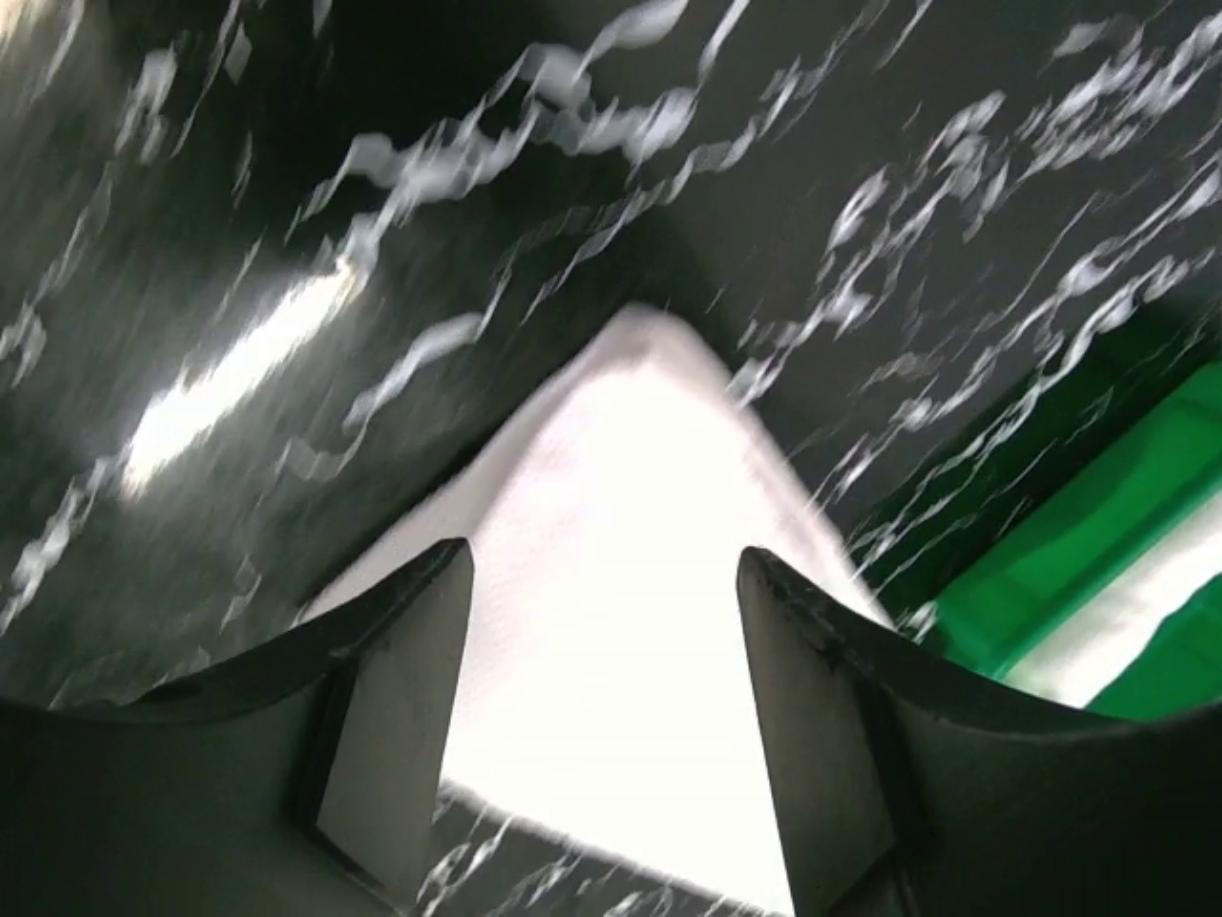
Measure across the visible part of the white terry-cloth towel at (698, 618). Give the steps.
Physical size ≈ 20.5 cm
Opposite edges: (496, 809), (816, 508)
Size in pixels = √((816 − 496)² + (809 − 508)²) = 439 px
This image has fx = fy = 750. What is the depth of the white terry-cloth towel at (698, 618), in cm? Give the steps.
Depth = focal length × physical size / size in pixels = 750 × 20.5 / 439 = 35.0 cm
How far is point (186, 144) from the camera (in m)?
0.173
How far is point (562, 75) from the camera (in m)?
0.200
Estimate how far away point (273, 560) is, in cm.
24.1
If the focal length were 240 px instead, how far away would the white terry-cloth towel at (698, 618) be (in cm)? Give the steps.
Depth = focal length × physical size / size in pixels = 240 × 20.5 / 439 = 11.2 cm
